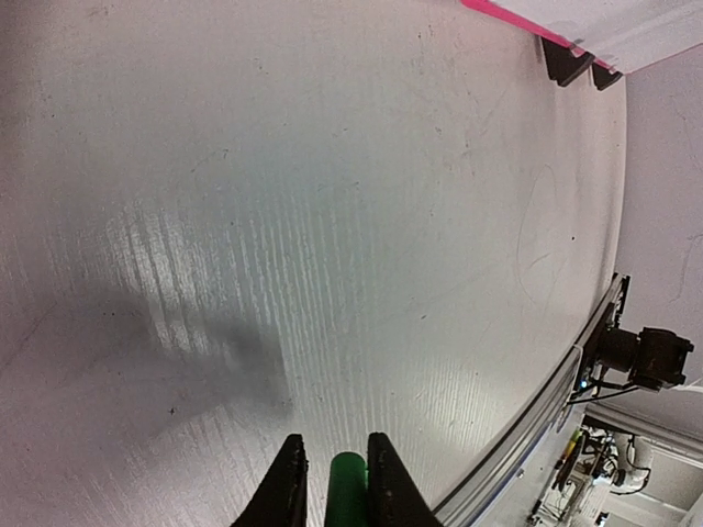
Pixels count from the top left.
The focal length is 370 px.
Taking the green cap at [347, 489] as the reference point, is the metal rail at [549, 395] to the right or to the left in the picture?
right

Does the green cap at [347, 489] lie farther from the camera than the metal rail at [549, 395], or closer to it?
closer

